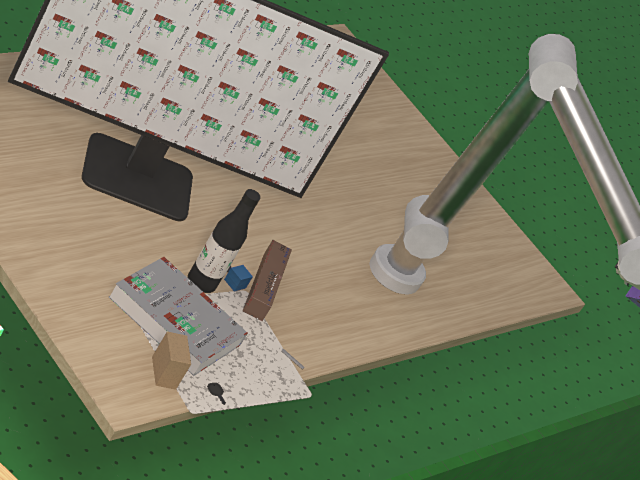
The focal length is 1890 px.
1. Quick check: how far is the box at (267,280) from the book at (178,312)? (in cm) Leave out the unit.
24
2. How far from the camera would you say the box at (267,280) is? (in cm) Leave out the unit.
358
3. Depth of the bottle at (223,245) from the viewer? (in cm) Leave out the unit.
347
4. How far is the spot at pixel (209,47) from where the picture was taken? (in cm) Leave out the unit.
349
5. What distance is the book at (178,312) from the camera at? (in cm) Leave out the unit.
341
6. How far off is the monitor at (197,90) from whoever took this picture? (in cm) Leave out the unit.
355
